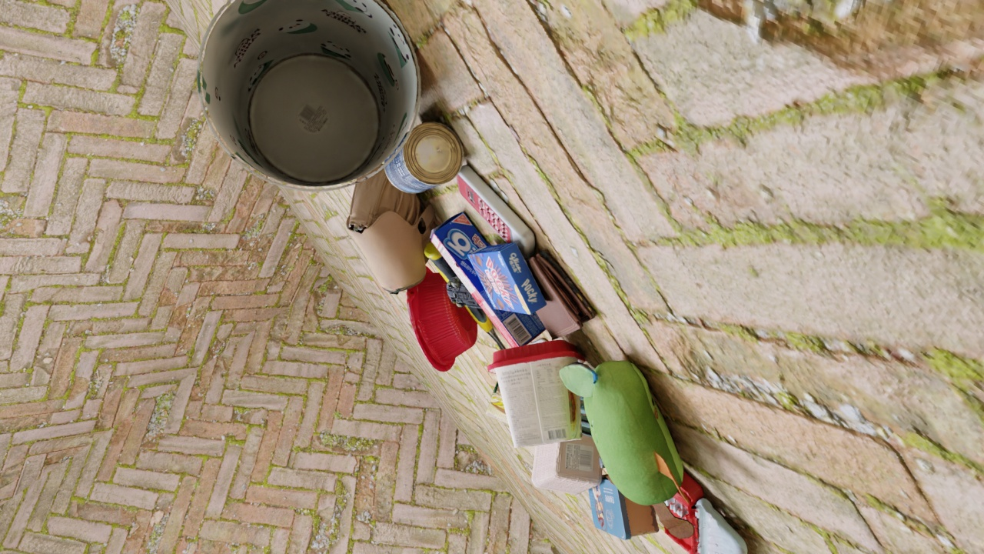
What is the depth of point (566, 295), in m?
0.846
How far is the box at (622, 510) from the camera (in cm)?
109.0
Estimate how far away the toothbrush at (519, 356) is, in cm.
112.4
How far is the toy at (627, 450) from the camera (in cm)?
83.7
